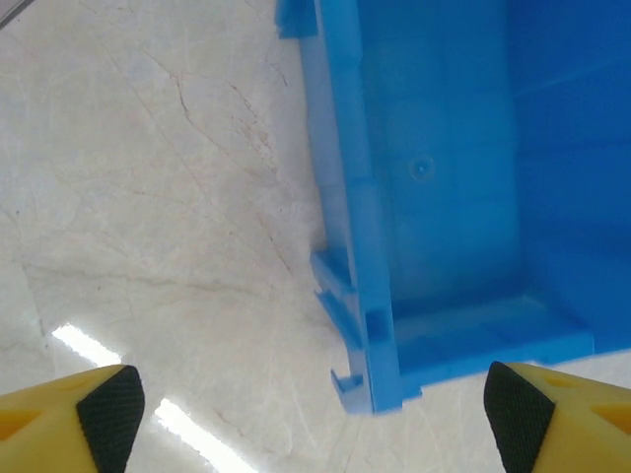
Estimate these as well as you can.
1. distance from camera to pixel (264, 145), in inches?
Close to 8.7 in.
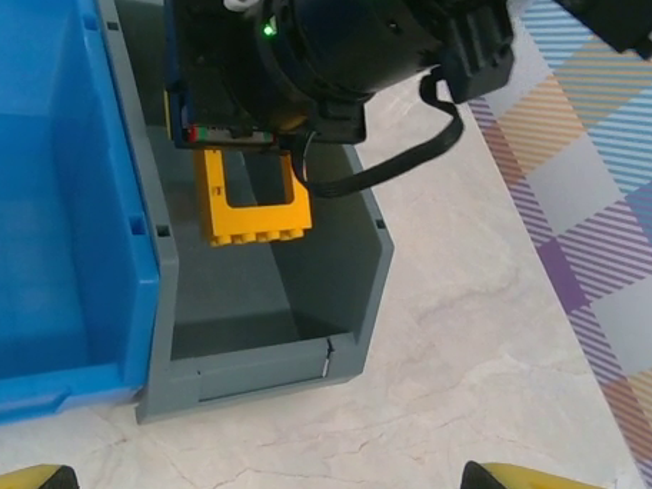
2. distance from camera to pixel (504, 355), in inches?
Close to 21.0 in.
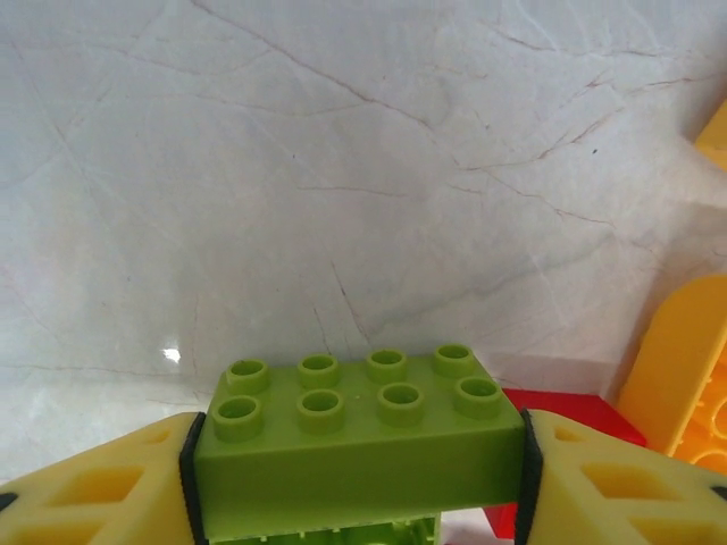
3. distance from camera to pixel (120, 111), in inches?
Close to 3.6 in.
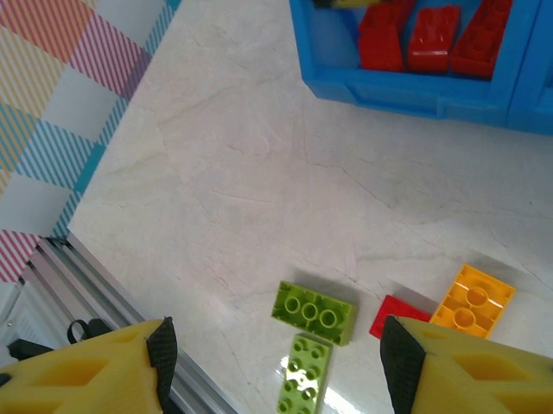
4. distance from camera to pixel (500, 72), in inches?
Close to 7.5 in.
